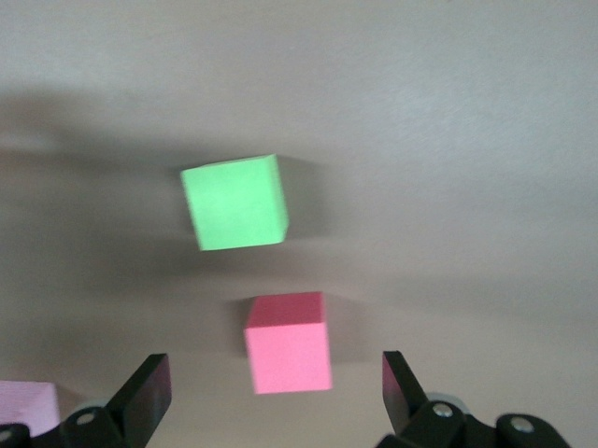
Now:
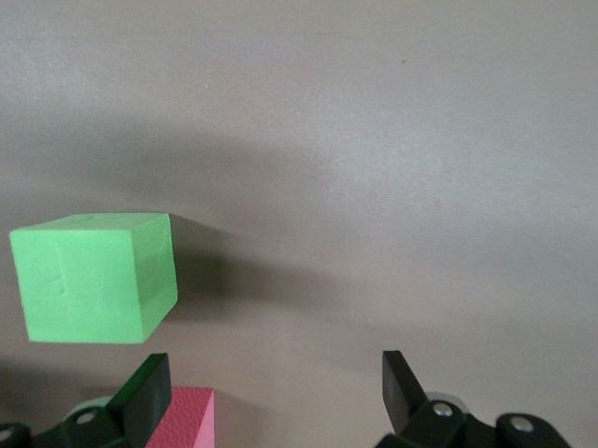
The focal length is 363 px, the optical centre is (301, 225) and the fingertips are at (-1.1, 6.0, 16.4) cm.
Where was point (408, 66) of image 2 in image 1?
[453, 3]
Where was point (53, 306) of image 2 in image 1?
[215, 223]
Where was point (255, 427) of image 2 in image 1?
[358, 318]
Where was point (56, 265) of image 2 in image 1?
[215, 191]
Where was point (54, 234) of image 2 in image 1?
[211, 169]
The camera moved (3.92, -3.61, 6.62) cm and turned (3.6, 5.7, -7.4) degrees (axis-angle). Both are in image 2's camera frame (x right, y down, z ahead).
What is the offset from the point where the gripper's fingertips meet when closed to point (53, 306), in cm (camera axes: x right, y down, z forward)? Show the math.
In image 1: (215, 223)
Lens distortion: small
Without the rotation = (215, 223) rotated by (-3.6, -5.7, 7.4) degrees = (175, 232)
Parallax in x = 175 - 53 = 122 px
Pixels from centre = 175 - 301 = -126 px
Depth = (focal length × move right - pixels from centre × move ahead) / parallax = (363 × 3.92 - (-126) × 6.62) / 122 = (1422.96 - (-834.12)) / 122 = 2257.08 / 122 = 18.5 cm
Right of the camera ≈ -12.8 cm
Down from the camera ≈ 4.2 cm
Offset = (right, down, depth) - fingertips = (-12.8, 4.2, 18.5) - (-1.1, 6.0, 16.4) = (-11.7, -1.8, 2.1) cm
Is that point where the fingertips would close? no
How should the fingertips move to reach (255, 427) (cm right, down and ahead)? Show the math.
In image 1: (358, 318)
Lens distortion: small
Without the rotation = (358, 318) rotated by (-3.6, -5.7, 7.4) degrees = (308, 346)
Parallax in y = 346 - 427 = -81 px
Pixels from centre = 346 - 225 = 121 px
Depth = (focal length × move down - pixels from centre × move ahead) / parallax = (363 × (-3.61) - 121 × 6.62) / (-81) = (-1310.43 - 801.02) / (-81) = -2111.45 / (-81) = 26.1 cm
Right of the camera = (x - centre x) × depth / focal length = (255 - 301) × 26.1 / 363 = -3.3 cm
Down from the camera = (y - centre y) × depth / focal length = (427 - 225) × 26.1 / 363 = 14.5 cm
Offset = (right, down, depth) - fingertips = (-3.3, 14.5, 26.1) - (-1.1, 6.0, 16.4) = (-2.2, 8.5, 9.7) cm
Is that point where the fingertips would close? no
